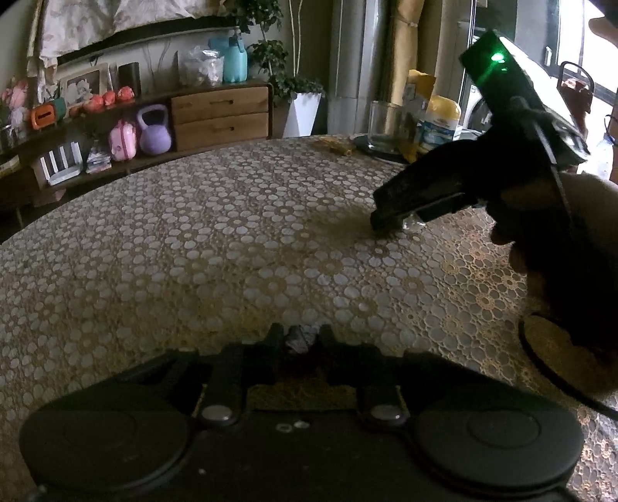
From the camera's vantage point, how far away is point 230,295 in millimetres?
200

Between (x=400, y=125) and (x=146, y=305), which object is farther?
(x=400, y=125)

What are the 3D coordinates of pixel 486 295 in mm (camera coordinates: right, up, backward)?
(154, -27, -209)

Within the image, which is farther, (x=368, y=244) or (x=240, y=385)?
(x=368, y=244)

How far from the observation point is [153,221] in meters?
0.268

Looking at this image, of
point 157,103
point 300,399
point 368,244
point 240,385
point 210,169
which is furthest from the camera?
point 157,103

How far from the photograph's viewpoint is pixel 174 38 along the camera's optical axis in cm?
113.2

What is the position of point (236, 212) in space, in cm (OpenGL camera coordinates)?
(-6.8, 5.1, -28.3)

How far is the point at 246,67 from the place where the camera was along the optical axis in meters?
1.270

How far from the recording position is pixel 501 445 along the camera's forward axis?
4.1cm

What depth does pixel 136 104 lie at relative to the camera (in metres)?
1.075

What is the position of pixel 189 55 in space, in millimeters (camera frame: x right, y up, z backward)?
(-574, 1038, -1081)

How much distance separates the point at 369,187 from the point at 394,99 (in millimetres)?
1340

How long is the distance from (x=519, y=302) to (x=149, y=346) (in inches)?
11.58

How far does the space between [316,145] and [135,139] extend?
123.6cm

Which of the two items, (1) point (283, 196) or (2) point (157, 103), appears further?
(2) point (157, 103)

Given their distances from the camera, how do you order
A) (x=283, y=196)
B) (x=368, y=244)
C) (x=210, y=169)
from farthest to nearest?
(x=210, y=169), (x=283, y=196), (x=368, y=244)

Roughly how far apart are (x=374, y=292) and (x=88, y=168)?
1.579 metres

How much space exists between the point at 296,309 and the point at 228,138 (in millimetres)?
1404

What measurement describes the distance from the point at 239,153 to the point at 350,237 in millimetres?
250

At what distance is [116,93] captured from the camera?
110.4 cm

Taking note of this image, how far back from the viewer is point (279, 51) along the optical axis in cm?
125.5

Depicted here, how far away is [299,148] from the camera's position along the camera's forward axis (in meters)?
0.432
